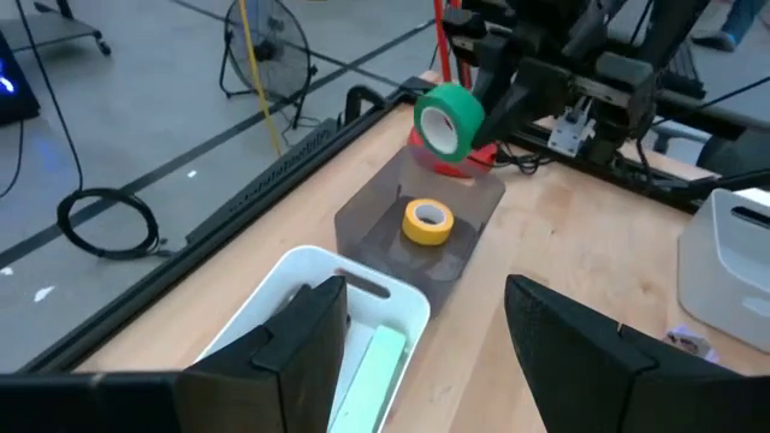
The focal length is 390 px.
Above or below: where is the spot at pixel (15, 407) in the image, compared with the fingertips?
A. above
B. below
B
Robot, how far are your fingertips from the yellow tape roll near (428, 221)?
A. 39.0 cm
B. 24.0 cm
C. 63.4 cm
A
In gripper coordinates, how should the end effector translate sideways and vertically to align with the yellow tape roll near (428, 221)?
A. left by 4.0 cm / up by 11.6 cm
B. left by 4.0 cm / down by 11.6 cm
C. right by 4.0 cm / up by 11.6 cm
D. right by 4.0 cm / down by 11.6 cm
D
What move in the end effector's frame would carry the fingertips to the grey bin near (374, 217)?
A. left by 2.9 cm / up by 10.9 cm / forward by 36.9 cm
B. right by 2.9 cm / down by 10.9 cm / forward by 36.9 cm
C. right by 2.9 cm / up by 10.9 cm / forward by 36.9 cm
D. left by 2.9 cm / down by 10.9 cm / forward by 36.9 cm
D
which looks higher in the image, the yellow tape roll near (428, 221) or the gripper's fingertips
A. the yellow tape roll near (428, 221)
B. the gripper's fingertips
A
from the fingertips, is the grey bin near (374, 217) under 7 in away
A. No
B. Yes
A
